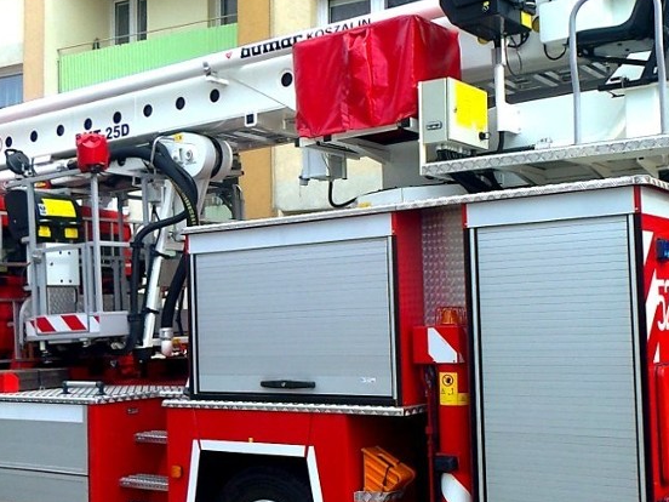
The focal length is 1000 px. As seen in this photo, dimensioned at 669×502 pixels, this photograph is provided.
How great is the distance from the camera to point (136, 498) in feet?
21.3

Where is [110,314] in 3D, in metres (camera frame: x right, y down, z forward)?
(-1.62, 0.46, 7.18)

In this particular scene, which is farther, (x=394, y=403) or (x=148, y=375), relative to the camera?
(x=148, y=375)

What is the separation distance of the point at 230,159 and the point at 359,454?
2.99 m

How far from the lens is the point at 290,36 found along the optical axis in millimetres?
6669

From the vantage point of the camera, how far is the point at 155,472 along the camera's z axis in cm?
665

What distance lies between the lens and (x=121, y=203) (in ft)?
25.7

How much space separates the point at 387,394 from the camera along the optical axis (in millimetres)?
5104

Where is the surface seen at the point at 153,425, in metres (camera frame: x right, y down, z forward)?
(-1.23, 1.18, 6.70)

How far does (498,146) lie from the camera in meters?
5.53

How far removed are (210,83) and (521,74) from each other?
7.69 ft

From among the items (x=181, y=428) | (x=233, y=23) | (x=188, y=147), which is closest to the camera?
(x=181, y=428)

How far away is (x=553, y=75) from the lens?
607 centimetres

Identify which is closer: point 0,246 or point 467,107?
point 467,107

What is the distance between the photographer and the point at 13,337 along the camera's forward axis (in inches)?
323

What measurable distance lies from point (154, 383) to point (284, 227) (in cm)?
221

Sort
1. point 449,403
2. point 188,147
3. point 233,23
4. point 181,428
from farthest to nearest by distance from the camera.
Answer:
point 233,23
point 188,147
point 181,428
point 449,403

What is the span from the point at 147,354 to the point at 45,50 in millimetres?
11194

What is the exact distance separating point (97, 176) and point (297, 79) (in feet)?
6.72

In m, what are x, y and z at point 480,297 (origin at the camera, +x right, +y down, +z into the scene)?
(0.70, 0.23, 4.81)

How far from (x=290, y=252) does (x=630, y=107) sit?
195 centimetres

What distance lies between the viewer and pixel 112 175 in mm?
7414

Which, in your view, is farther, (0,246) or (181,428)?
(0,246)
